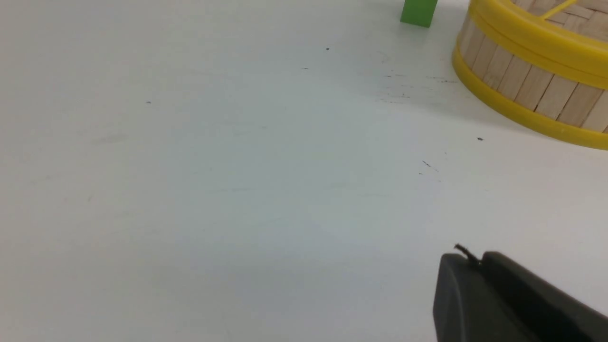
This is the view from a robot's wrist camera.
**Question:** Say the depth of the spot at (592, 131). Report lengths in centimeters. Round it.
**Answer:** 35 centimeters

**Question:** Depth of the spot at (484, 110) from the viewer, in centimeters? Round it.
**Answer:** 38 centimeters

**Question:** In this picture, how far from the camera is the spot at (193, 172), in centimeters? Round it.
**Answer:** 29 centimeters

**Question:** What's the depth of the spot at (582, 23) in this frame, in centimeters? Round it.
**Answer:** 42 centimeters

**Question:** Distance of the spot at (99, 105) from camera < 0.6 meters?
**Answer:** Yep

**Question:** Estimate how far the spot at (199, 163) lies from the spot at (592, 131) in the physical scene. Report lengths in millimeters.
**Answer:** 312 millimeters

